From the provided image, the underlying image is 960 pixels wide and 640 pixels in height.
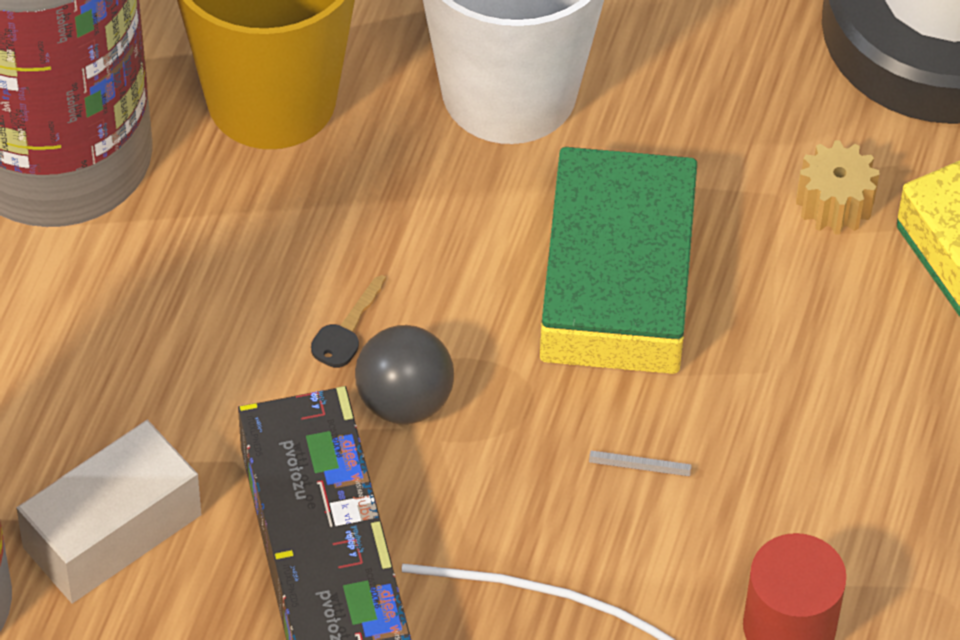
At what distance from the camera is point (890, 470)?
1.618 meters

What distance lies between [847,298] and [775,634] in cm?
19.0

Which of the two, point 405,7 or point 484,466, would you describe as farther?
point 405,7

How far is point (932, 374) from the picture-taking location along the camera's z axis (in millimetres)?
1646

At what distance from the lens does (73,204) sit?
5.478ft

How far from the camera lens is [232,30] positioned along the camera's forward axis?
1.617 metres

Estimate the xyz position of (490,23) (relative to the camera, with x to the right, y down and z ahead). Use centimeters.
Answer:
(0.5, -12.8, 161.8)

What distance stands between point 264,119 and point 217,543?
206 mm

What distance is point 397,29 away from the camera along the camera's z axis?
174.7cm

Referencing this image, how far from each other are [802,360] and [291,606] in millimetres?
266

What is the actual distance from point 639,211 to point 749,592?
0.195m

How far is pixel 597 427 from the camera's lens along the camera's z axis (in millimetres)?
1628

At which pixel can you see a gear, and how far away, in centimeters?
(837, 187), 167.2 centimeters

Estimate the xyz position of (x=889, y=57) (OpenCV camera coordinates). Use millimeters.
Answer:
(185, -119, 1698)

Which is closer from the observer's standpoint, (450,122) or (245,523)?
(245,523)

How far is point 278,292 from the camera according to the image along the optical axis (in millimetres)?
1664

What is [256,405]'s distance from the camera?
1.588m
